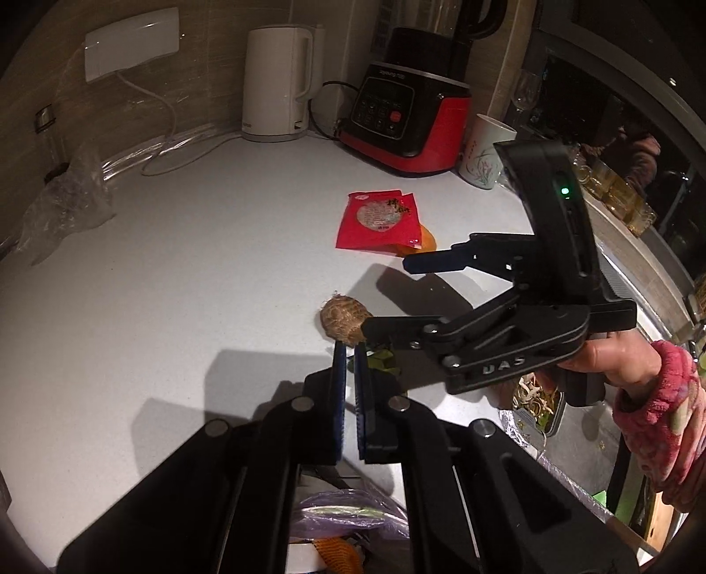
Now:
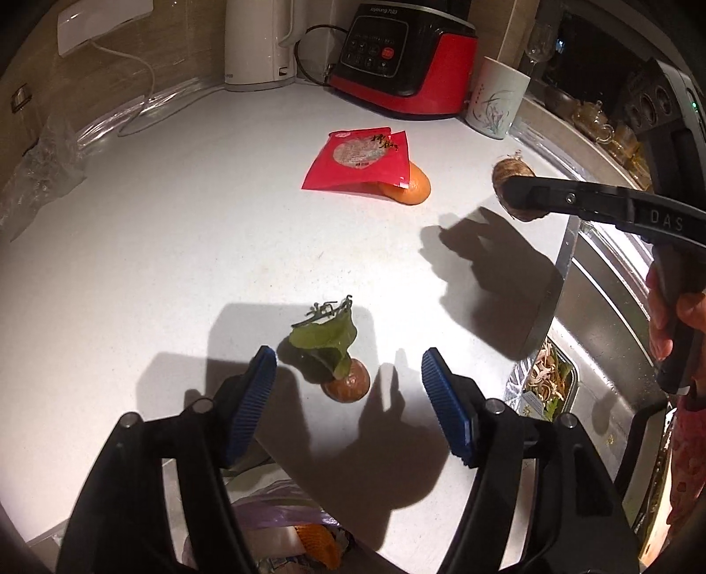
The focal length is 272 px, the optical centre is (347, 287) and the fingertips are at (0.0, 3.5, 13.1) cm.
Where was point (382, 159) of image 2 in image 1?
[399, 223]
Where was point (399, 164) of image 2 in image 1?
[413, 227]
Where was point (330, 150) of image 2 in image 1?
[353, 212]
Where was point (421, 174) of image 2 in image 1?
[428, 234]
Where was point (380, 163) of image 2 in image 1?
[397, 227]
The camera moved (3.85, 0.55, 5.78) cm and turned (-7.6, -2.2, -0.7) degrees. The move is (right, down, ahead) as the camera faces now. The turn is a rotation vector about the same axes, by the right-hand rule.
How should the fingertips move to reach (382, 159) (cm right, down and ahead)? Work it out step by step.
In image 1: (399, 223)
Lens distortion: small
With the camera's turn undone = (399, 223) rotated by (7.6, 2.2, 0.7) degrees = (413, 183)
Parallax in x = 413 - 382 = 31 px
Pixels from centre = 413 - 347 = 66 px
Depth = (focal length × move right - pixels from centre × move ahead) / parallax = (272 × 3.85 - 66 × 5.78) / 31 = (1047.2 - 381.48) / 31 = 665.72 / 31 = 21.5 cm
Right of the camera ≈ 3.0 cm
Down from the camera ≈ -11.0 cm
Offset = (right, down, depth) - fingertips = (3.0, -11.0, 21.5) - (0.0, 3.5, 13.1) = (3.0, -14.5, 8.4) cm
If I closed now, would that point be between the fingertips? no
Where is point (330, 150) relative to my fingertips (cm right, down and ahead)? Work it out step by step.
In image 1: (353, 212)
Lens distortion: too large to triangulate
Depth ≈ 24.9 cm
Right of the camera ≈ -1.8 cm
Down from the camera ≈ -13.8 cm
Offset = (right, down, depth) - fingertips = (-1.8, -13.8, 24.9) - (0.0, 3.5, 13.1) = (-1.8, -17.3, 11.8) cm
If I closed now, would that point be between the fingertips? no
